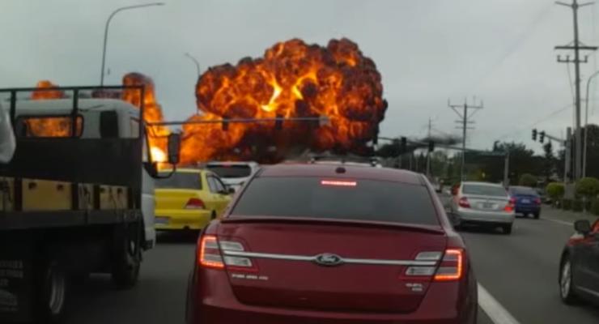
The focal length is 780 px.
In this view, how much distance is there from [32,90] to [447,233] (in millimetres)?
6199

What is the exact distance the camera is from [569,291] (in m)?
9.16

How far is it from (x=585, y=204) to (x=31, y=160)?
128ft

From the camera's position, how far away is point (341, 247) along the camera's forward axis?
4.67 meters

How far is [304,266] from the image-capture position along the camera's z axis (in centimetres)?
463

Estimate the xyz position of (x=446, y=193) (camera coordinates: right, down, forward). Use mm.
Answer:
(7024, 1490, 37406)

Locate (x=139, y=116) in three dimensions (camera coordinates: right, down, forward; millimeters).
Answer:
(-1959, -560, 9586)

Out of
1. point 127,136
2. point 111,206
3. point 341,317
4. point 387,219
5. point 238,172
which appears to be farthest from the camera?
point 238,172

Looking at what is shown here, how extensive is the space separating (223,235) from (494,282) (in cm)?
716

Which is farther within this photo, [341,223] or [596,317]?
[596,317]

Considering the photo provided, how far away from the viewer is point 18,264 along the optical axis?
6.47m

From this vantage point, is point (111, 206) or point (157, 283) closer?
point (111, 206)

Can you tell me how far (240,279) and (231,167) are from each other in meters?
23.1

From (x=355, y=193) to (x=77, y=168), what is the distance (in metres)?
4.31

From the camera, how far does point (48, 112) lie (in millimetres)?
9258

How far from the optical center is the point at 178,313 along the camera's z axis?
7.97 m

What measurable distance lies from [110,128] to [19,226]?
4.03 m

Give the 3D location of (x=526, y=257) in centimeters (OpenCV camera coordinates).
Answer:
(434, 184, 1497)

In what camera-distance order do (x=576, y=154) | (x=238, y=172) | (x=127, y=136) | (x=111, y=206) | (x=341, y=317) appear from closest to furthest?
(x=341, y=317), (x=111, y=206), (x=127, y=136), (x=238, y=172), (x=576, y=154)

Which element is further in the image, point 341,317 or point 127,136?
point 127,136

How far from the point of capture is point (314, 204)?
5562 mm

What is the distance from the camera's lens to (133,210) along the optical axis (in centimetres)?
898

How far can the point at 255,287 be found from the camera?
15.2ft
